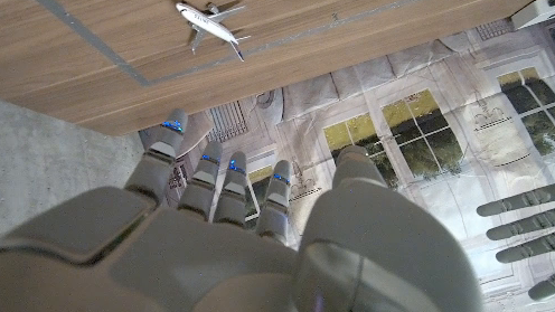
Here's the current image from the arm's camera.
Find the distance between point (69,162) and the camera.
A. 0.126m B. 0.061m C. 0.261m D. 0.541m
D
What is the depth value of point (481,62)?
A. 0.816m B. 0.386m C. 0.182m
A
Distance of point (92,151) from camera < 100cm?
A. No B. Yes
B
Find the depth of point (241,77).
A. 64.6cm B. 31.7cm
A
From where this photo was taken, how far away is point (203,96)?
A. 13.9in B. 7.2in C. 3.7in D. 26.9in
D
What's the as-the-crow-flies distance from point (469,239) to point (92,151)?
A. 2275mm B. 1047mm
B
